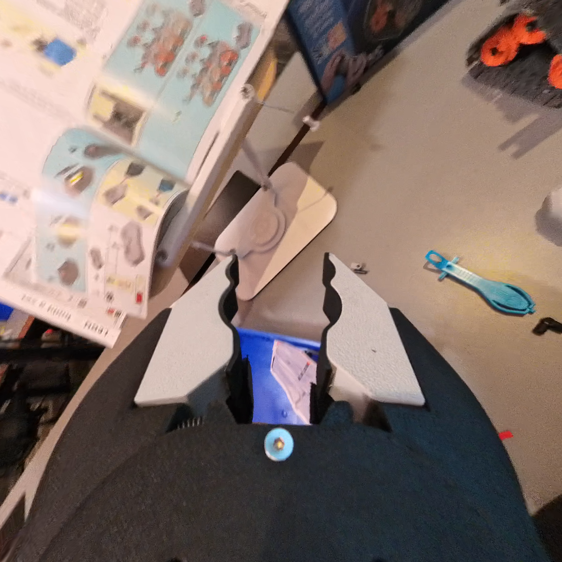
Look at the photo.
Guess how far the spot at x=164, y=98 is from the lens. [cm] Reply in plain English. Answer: I'd estimate 24.1 cm.
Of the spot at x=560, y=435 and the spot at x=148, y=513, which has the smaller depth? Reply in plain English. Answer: That's the spot at x=148, y=513.
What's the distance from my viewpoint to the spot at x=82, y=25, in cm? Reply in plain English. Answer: 23.3 cm.
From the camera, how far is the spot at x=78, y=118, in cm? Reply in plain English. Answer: Depth: 24.2 cm.
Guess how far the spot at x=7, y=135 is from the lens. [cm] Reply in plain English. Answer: I'd say 23.8 cm.
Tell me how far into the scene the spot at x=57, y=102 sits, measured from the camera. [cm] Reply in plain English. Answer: That's 23.9 cm.
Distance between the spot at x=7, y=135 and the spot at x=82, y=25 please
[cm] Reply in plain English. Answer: Just about 13.2 cm.
